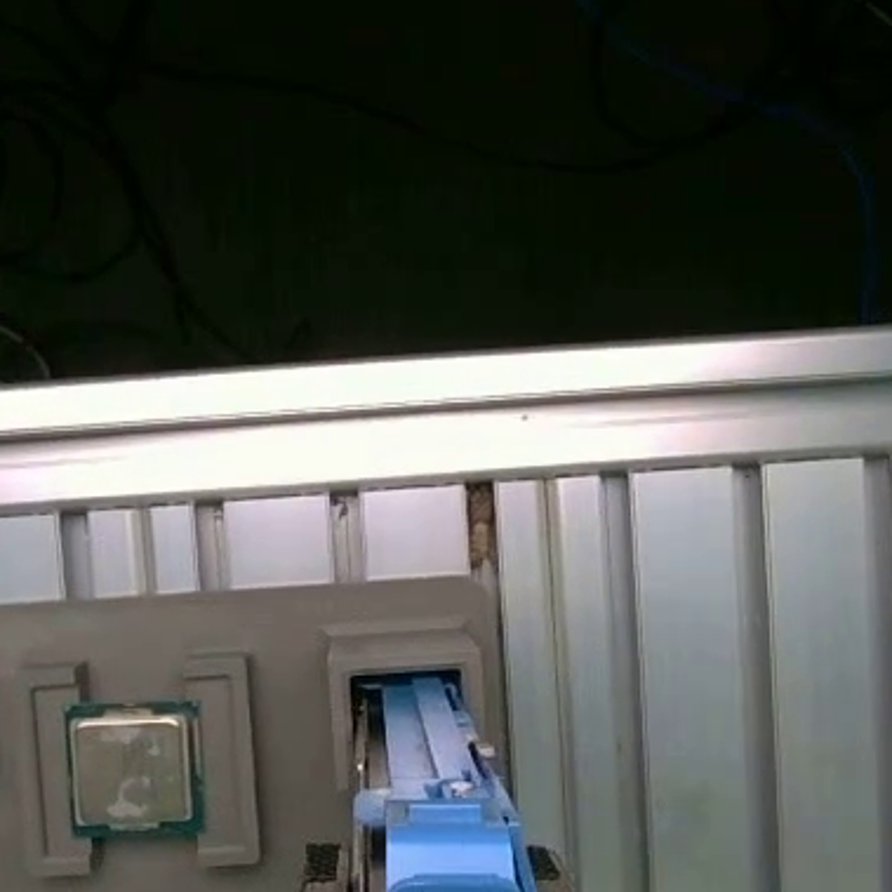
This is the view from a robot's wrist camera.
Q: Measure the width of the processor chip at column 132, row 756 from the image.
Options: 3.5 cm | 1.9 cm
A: 3.5 cm
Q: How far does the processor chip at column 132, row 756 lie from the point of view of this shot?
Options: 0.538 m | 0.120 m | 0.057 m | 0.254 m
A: 0.254 m
